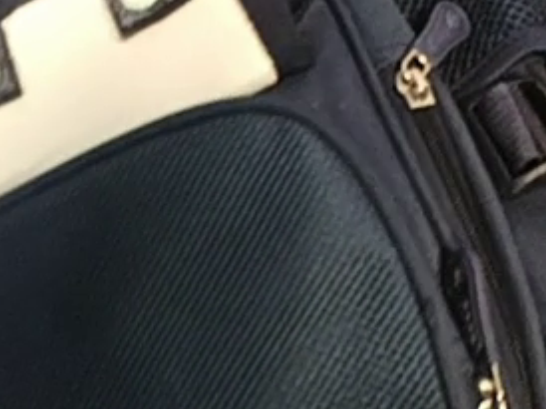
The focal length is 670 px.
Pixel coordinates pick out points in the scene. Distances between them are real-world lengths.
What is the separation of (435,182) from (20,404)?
12.0 centimetres

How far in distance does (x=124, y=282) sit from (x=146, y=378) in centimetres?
2.4

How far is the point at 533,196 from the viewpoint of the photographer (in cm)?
18.6

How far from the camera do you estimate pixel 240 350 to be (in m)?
0.148

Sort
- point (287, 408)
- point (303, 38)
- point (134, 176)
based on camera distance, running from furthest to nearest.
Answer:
point (303, 38) > point (134, 176) > point (287, 408)

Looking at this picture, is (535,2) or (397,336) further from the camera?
(535,2)

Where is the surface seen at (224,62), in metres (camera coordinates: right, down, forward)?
(-0.013, -0.039, 0.183)

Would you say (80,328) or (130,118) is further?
(130,118)

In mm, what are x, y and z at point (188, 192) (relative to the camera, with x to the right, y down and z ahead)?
(-20, -3, 160)

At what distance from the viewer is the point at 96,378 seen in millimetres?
151

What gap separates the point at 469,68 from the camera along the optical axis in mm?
196

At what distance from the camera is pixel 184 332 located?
151 millimetres

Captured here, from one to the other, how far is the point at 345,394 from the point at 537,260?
71mm

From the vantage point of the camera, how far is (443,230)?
6.47 inches

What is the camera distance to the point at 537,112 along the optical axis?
18.9 cm

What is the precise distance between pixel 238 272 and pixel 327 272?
2.1cm

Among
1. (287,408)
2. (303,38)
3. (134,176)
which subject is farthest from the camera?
(303,38)

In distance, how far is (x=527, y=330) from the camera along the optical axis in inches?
6.29

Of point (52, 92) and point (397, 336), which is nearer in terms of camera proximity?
point (397, 336)

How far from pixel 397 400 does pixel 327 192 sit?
0.051 m

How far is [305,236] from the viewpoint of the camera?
15.5 cm

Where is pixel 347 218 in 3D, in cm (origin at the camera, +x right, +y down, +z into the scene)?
(1.7, 0.3, 15.6)
